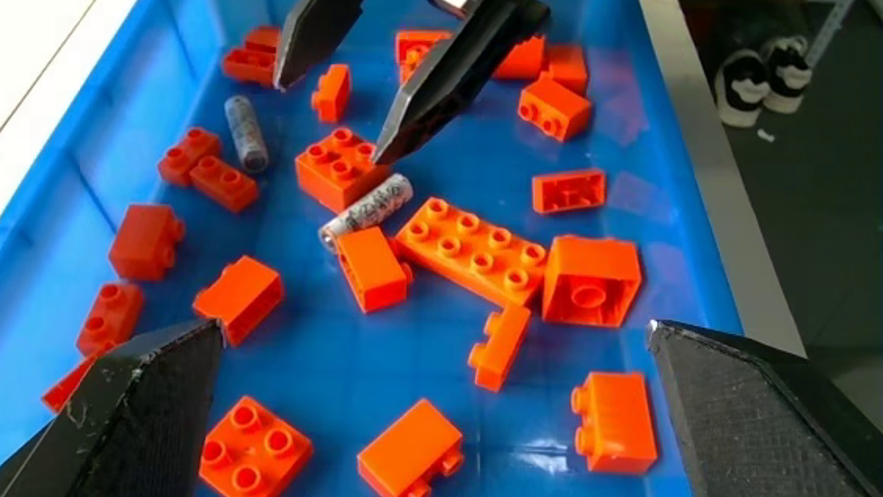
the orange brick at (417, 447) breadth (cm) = 2.0
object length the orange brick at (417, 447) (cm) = 3.1
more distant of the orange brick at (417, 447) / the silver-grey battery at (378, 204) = silver-grey battery
